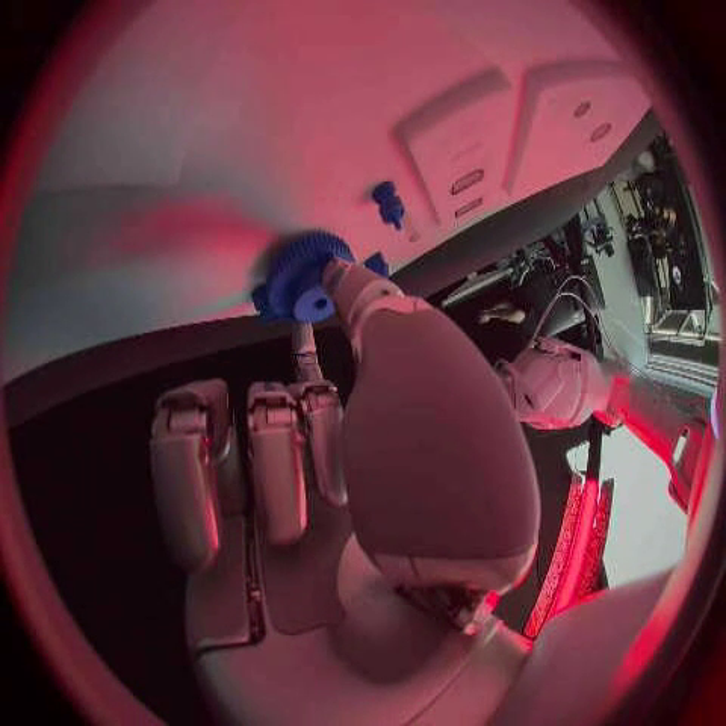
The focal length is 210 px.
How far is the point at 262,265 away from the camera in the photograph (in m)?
0.117

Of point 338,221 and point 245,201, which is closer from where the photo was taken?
point 245,201

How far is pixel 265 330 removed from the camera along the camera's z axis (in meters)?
0.255

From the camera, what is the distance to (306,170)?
2.69 inches

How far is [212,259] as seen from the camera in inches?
3.39

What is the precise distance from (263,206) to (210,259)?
38 mm

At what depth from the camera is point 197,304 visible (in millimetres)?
113

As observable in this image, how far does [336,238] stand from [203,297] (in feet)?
0.309

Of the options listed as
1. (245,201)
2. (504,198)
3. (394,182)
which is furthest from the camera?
(504,198)

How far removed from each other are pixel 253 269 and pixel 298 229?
0.126ft

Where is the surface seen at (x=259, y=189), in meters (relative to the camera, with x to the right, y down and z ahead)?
(-0.040, -0.057, 0.066)

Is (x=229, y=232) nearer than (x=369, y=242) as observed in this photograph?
Yes

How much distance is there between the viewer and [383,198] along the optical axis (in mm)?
98

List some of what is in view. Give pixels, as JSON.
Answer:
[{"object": "gear", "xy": [301, 279]}, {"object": "board", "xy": [303, 123]}]

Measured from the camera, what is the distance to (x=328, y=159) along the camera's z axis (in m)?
0.068

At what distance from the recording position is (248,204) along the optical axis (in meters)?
0.070

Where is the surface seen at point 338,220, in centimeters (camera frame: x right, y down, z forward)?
(-1.1, -6.9, 11.1)
